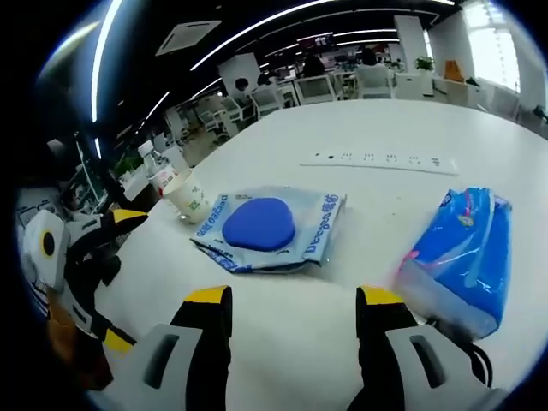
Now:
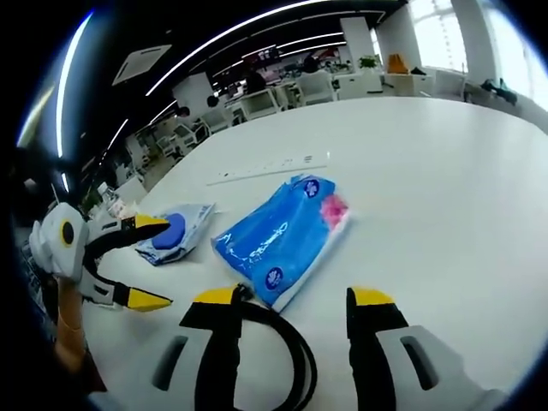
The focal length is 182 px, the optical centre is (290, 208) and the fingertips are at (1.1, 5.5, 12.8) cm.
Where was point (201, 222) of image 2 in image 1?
[333, 219]
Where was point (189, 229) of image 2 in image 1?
[314, 229]
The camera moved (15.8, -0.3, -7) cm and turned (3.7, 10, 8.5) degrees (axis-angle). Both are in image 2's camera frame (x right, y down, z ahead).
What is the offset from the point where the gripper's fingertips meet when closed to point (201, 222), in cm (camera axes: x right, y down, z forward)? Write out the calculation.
Match in image 1: (333, 219)
Lens distortion: too large to triangulate
Depth by eye ≈ 26.8 cm
Right of the camera ≈ -14.3 cm
Down from the camera ≈ 2.3 cm
From the fingertips = (right, down, depth) − fingertips = (-14.3, 2.3, 26.8) − (1.1, 5.5, 12.8) = (-15.4, -3.2, 14.0) cm
Would the fingertips close on that exact spot? no
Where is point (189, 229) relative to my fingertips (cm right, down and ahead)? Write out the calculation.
Match in image 1: (314, 229)
Lens distortion: too large to triangulate
Depth by eye ≈ 26.4 cm
Right of the camera ≈ -16.5 cm
Down from the camera ≈ 3.6 cm
From the fingertips = (right, down, depth) − fingertips = (-16.5, 3.6, 26.4) − (1.1, 5.5, 12.8) = (-17.6, -1.9, 13.6) cm
Would the fingertips close on that exact spot? no
